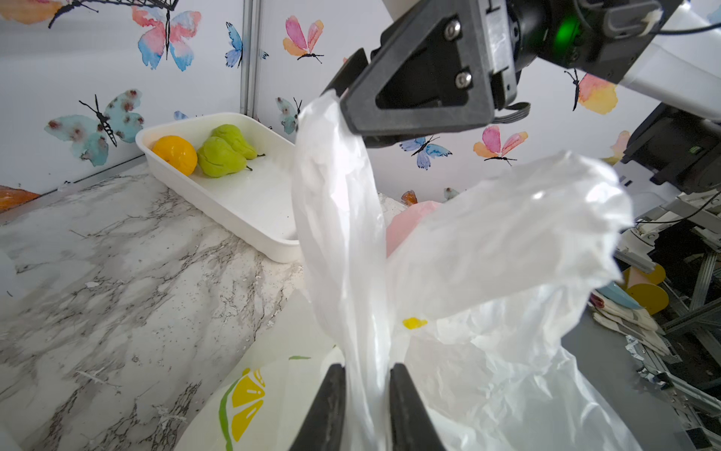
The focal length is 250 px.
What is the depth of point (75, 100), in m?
0.384
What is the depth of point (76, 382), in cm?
25.9
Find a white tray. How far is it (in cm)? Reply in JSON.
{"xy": [244, 199], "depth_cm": 50.9}
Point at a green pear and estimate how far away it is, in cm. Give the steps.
Location: (221, 162)
Opposite edges: (207, 175), (231, 147)
Size in pixels = √((231 − 207)² + (175 − 147)²) = 37 px
Physical size ≈ 6.9 cm
Distance = focal length × physical size ÷ size in pixels = 250 × 6.9 ÷ 37 = 46.6 cm
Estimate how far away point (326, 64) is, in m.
0.654
